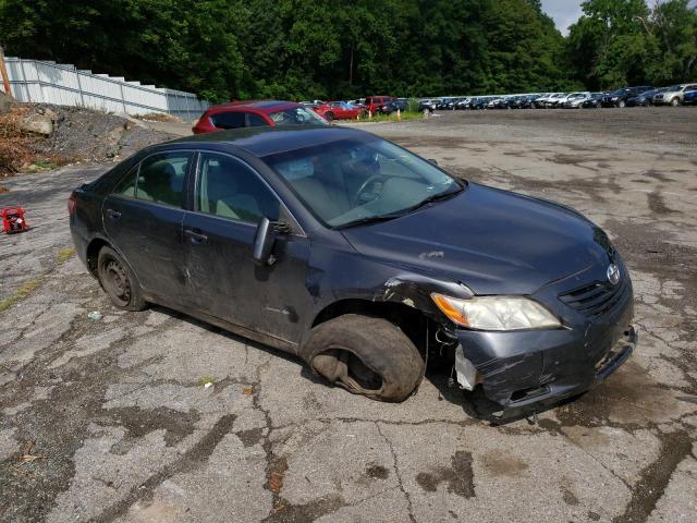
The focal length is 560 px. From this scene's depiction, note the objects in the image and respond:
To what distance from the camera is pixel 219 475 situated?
9.51 ft

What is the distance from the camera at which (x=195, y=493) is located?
2.79 meters

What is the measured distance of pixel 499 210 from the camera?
3672 millimetres

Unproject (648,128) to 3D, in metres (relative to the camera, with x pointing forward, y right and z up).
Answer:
(20.88, 11.29, 5.02)

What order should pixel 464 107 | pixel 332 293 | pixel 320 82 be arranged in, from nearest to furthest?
pixel 332 293 → pixel 464 107 → pixel 320 82

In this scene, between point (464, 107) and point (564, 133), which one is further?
point (464, 107)

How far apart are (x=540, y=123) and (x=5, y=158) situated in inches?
849

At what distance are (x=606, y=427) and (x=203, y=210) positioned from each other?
114 inches

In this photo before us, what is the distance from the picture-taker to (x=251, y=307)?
372 centimetres

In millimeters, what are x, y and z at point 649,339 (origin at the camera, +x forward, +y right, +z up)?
(3979, 2159, -558)

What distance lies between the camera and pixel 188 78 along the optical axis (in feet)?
145

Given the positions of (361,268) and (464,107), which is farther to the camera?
(464,107)

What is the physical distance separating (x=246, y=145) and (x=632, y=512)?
3162 millimetres

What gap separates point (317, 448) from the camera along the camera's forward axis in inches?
120

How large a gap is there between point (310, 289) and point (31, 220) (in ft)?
25.4

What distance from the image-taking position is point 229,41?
52000mm

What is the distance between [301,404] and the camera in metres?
3.46

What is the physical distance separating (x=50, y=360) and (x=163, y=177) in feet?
5.46

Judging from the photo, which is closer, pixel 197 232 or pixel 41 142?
pixel 197 232

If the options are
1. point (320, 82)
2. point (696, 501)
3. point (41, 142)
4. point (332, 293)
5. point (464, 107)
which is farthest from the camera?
point (320, 82)

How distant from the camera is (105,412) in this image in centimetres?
355

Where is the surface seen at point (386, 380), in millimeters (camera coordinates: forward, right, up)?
(3172, 215, -682)

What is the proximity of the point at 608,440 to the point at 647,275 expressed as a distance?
2897mm
